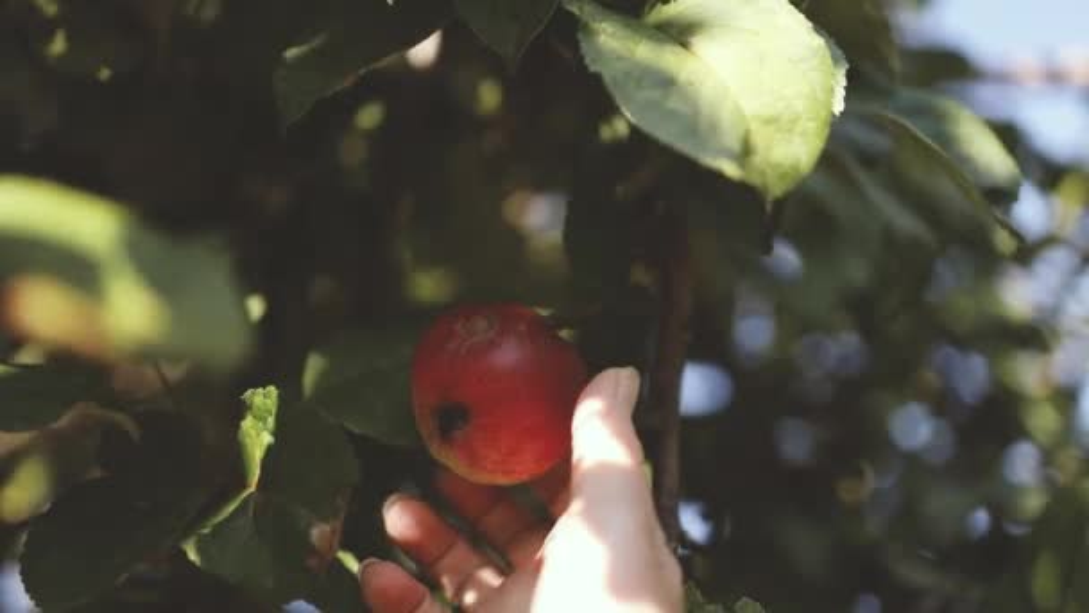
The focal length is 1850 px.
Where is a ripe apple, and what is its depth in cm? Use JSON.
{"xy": [495, 393], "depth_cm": 59.8}
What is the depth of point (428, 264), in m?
0.827
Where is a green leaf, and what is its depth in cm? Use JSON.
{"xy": [283, 506], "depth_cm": 55.2}
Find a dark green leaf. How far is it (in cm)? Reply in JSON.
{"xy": [921, 172], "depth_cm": 75.9}
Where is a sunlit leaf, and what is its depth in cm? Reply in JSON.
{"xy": [251, 445], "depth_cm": 55.9}
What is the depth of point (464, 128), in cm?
79.8
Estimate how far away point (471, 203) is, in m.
0.837
